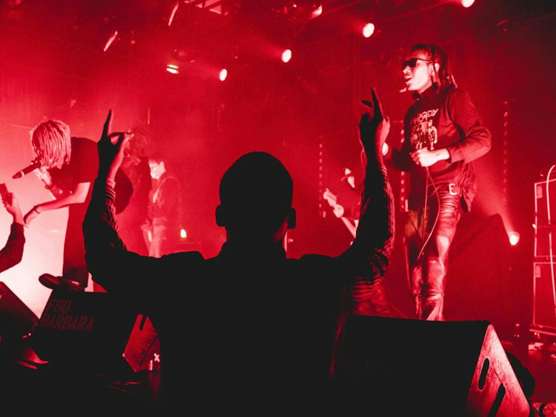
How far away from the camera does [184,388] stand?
140 cm

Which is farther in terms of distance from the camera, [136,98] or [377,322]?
[136,98]

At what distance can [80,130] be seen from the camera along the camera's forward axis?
9.70m

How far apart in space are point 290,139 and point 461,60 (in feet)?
9.82

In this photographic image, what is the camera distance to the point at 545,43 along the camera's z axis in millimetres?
7515

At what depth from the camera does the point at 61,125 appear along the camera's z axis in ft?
14.0

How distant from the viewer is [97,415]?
104 inches

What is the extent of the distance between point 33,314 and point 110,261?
2.92 m

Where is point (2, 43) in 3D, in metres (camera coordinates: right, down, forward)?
(-4.31, -2.60, 8.71)

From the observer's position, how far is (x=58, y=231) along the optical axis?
9463mm

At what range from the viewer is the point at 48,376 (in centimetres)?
305

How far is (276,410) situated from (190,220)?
9732 mm

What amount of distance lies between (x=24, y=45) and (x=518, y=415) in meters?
8.99

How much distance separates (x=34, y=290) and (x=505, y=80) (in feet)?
24.7

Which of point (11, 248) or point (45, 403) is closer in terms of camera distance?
point (45, 403)

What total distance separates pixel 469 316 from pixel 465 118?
129 inches

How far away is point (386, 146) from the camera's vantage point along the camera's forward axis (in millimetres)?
7690

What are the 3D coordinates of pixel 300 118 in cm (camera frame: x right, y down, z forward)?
(35, -148, 977)

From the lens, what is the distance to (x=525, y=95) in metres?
7.58

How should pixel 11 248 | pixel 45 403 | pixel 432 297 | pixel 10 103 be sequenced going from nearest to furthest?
pixel 45 403 → pixel 11 248 → pixel 432 297 → pixel 10 103

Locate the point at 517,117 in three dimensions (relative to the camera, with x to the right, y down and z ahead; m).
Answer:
(2.93, -1.12, 7.60)

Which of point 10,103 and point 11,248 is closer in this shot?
point 11,248

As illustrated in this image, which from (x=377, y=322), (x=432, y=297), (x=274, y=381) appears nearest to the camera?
(x=274, y=381)
